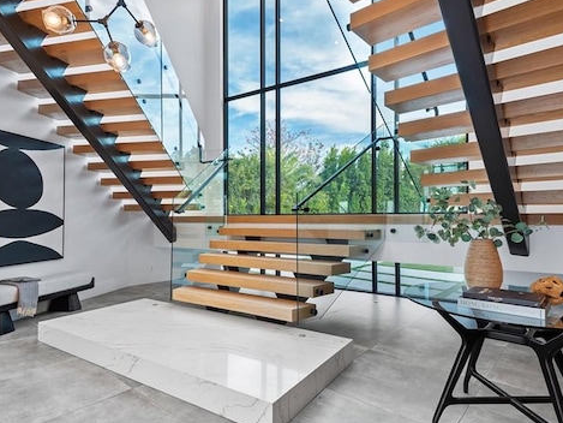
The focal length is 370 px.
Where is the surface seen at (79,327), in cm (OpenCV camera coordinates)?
(-187, 107, 340)

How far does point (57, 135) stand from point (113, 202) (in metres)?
1.35

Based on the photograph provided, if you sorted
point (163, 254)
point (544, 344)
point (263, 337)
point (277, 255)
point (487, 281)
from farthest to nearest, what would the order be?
point (163, 254) > point (277, 255) > point (263, 337) > point (487, 281) > point (544, 344)

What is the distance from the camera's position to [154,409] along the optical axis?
7.59ft

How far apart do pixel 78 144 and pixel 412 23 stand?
4444mm

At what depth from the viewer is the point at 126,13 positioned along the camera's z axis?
4039 mm

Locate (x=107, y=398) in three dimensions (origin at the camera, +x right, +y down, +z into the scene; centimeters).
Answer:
(-116, 124, 243)

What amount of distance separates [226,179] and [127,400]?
134 inches

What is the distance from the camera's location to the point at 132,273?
6.17m

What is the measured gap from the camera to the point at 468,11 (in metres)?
2.28

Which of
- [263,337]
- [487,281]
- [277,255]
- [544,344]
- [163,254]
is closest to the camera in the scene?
[544,344]

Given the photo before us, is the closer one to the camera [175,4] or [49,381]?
[49,381]

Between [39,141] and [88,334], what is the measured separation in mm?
2700

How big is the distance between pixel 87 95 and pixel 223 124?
3539mm

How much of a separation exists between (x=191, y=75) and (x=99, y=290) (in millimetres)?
4522

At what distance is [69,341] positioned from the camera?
3.22 meters

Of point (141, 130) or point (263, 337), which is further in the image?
point (141, 130)

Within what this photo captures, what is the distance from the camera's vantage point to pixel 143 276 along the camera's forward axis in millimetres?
6357

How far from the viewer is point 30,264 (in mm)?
4452

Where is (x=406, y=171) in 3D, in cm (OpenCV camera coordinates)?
(153, -49, 467)

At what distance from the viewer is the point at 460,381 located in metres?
2.76

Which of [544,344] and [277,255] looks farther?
[277,255]

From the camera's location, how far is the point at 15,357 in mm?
3088
